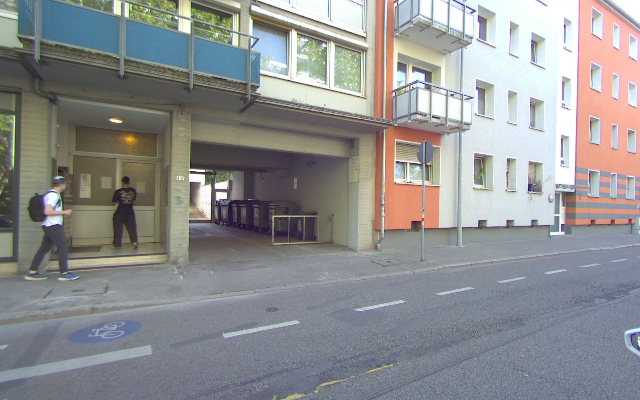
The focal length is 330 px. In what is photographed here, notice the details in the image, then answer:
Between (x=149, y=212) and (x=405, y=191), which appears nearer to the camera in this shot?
(x=149, y=212)

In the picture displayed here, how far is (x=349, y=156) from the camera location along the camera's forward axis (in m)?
10.4

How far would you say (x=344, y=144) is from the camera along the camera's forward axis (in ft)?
34.3

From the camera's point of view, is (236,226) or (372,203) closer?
(372,203)

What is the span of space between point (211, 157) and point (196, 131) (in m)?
4.83

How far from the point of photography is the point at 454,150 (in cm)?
1206

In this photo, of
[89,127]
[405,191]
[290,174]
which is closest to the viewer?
[89,127]

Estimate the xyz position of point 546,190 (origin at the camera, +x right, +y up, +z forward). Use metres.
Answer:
(10.56, 0.54, 15.47)

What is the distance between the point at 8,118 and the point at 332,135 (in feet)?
24.7

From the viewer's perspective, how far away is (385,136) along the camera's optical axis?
10.4m

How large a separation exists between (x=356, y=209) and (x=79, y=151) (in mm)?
7673

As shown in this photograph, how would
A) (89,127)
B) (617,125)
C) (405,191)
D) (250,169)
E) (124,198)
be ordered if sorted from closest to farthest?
(124,198) → (89,127) → (405,191) → (250,169) → (617,125)

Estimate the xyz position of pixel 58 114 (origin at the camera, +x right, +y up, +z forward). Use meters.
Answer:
(-6.41, 2.05, 7.96)

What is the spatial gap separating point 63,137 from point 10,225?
118 inches

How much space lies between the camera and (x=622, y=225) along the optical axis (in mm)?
20500

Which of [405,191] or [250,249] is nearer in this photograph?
[250,249]

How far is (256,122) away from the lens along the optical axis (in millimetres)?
8572

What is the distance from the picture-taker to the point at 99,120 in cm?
846

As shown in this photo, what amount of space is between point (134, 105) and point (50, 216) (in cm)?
277

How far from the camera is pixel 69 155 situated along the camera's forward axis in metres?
8.44

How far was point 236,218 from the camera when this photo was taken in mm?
17134

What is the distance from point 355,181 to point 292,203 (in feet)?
13.3

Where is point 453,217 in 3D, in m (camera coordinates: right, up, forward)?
(4.83, -0.55, 12.08)
